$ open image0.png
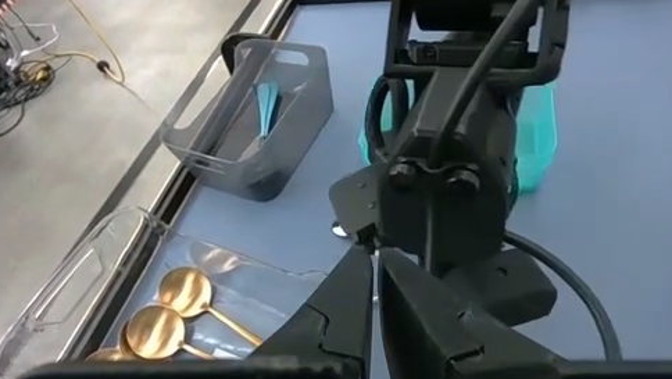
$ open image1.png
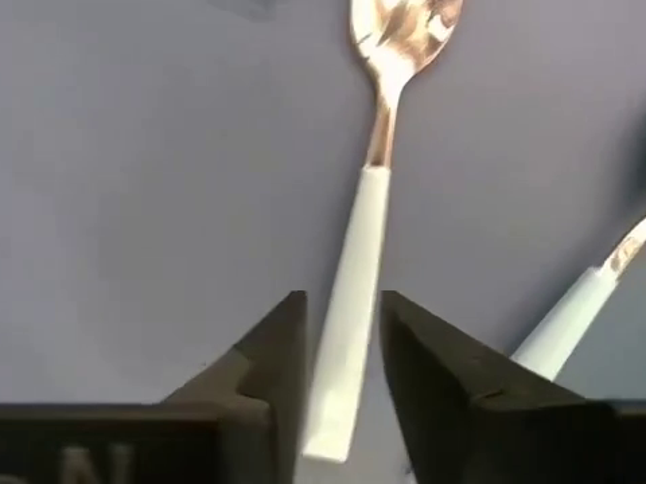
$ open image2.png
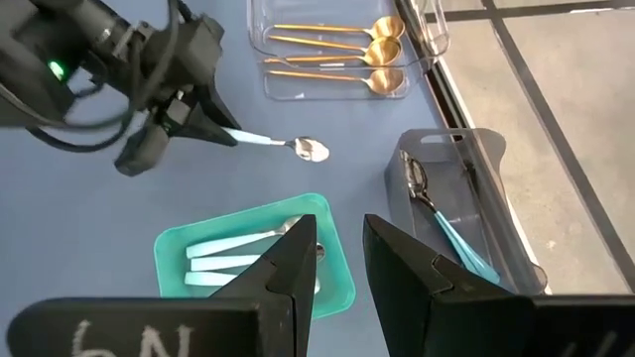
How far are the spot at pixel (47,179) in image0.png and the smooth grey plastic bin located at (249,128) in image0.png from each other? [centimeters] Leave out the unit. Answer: 185.9
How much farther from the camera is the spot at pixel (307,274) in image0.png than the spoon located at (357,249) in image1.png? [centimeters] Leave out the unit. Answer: 32.1
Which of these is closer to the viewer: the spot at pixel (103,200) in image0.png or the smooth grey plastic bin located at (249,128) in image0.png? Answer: smooth grey plastic bin located at (249,128) in image0.png
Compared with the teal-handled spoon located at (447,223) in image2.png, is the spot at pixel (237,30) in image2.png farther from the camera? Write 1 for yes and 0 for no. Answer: 1
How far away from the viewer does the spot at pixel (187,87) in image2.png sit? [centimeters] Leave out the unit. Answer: 31.0
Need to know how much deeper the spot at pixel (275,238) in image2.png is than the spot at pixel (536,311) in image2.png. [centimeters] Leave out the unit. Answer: 36.5
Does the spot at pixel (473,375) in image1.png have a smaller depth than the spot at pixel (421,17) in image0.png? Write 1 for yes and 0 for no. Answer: 1
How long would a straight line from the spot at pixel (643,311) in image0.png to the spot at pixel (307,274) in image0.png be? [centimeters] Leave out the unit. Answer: 29.1
